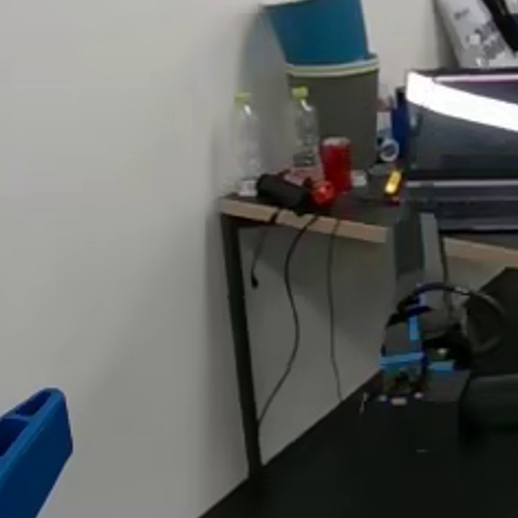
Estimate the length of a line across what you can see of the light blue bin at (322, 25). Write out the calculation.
Actual size ≈ 17.8 cm
Edges: (276, 31), (363, 18)
Apparent size = √((363 - 276)² + (31 - 18)²) = 88 px
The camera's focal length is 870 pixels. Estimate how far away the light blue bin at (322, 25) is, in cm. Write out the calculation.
Distance from the camera = focal length × actual size / apparent size = 870 × 17.8 / 88 = 176.0 cm
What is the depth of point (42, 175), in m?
1.388
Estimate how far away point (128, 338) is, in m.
1.568
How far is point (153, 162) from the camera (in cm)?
158.0
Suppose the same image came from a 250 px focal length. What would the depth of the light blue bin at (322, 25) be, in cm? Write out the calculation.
Distance from the camera = focal length × actual size / apparent size = 250 × 17.8 / 88 = 50.6 cm
